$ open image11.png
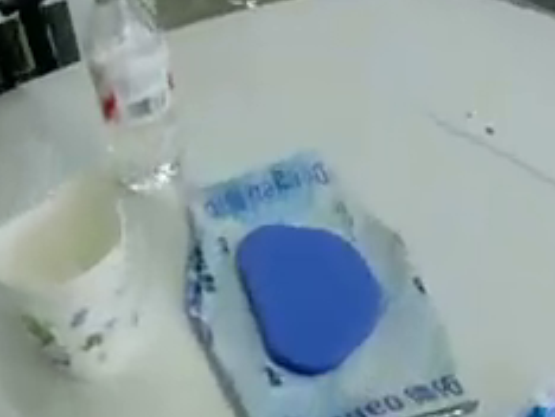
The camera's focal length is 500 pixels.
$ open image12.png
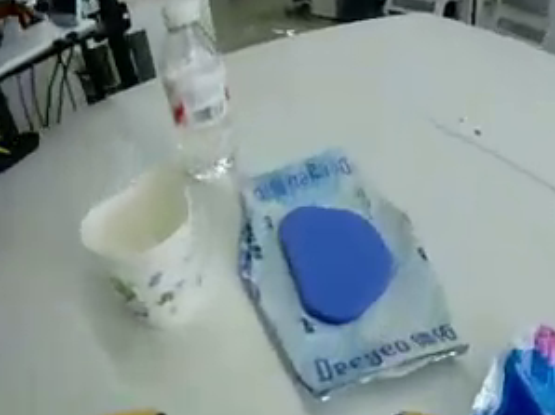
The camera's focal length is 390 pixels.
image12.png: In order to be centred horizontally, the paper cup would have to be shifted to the right.
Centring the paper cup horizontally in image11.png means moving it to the right.
